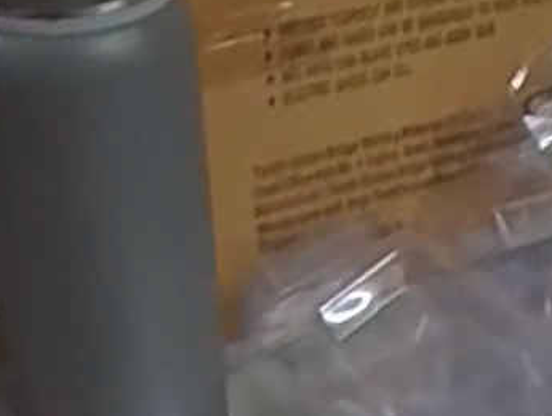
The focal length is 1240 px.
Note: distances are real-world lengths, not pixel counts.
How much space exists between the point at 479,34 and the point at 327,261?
135mm

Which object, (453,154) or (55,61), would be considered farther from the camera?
(453,154)

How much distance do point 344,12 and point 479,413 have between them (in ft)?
0.615

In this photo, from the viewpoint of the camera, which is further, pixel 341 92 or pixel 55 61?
pixel 341 92

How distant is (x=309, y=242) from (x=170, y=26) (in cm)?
22.1

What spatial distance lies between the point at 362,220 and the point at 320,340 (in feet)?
0.215

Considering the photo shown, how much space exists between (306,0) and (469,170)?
130 millimetres

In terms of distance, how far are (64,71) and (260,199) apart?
190 millimetres

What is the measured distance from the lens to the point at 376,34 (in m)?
0.568

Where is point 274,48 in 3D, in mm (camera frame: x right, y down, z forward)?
(-1, -71, 551)

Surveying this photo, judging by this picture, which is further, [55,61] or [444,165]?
[444,165]

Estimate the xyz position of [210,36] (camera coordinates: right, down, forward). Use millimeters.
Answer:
(-30, -78, 558)

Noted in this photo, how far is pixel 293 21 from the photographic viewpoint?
0.550 m

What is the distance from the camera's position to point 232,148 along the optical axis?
1.859ft

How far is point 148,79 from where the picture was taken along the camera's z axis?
41.9cm

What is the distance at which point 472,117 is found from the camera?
2.001 ft

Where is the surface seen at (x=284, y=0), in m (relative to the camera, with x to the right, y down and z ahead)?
(0.004, -0.094, 0.556)

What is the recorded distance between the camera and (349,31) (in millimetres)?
560

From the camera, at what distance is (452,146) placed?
0.617 m

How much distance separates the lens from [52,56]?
41.1 centimetres

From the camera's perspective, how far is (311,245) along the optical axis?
611 mm
